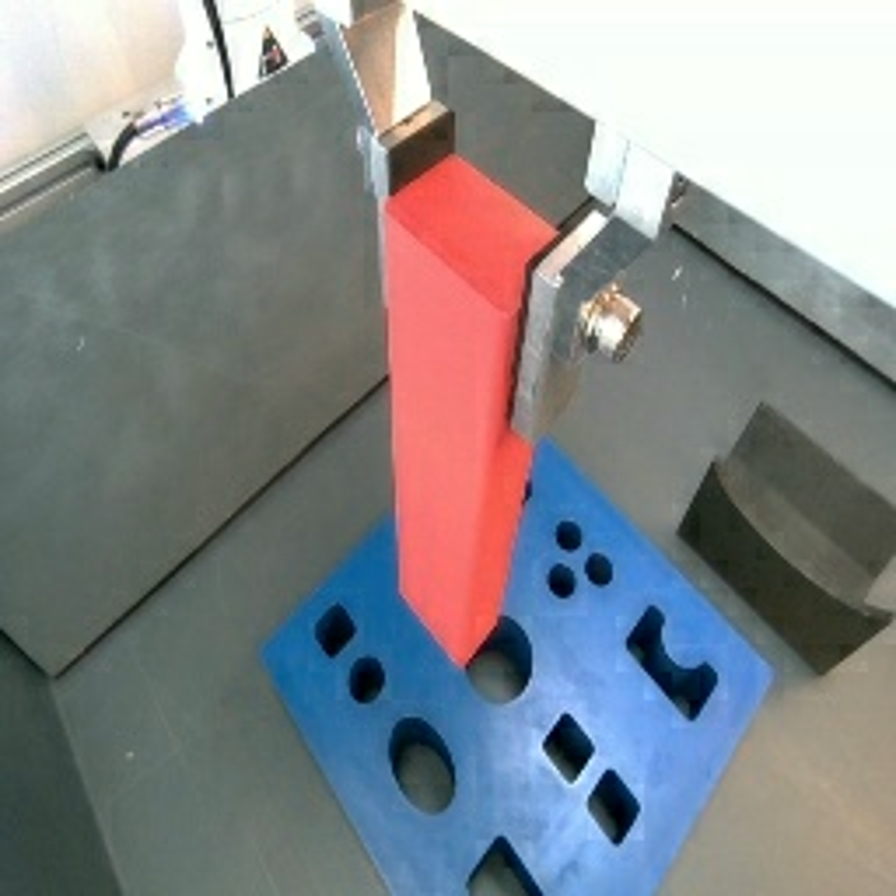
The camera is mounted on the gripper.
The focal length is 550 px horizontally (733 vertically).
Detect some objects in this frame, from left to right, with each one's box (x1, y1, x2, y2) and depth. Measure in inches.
1. blue board with holes: [262, 444, 770, 896], 12.9 in
2. dark gray curved block: [679, 406, 896, 672], 16.5 in

